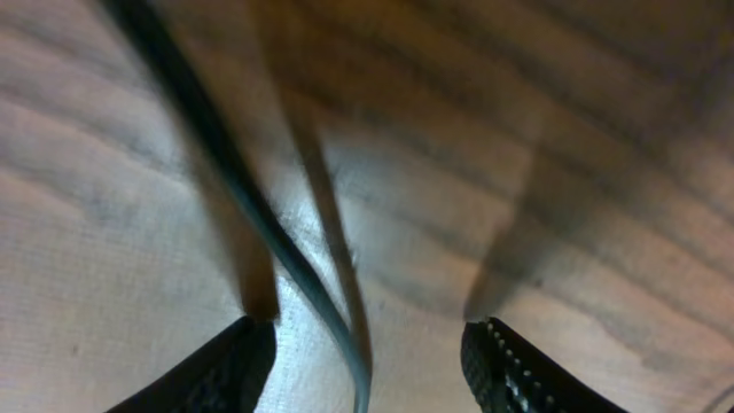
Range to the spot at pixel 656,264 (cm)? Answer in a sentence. The distance from the camera to the spot at pixel 656,264 is 9.2 cm.
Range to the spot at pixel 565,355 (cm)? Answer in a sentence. The distance from the camera to the spot at pixel 565,355 is 11.5 cm.
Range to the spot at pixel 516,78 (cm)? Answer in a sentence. The distance from the camera to the spot at pixel 516,78 is 6.2 cm.
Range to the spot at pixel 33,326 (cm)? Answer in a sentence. The distance from the camera to the spot at pixel 33,326 is 9.0 cm.
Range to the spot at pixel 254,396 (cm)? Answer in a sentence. The distance from the camera to the spot at pixel 254,396 is 8.4 cm.
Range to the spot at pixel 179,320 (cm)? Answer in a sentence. The distance from the camera to the spot at pixel 179,320 is 9.3 cm.
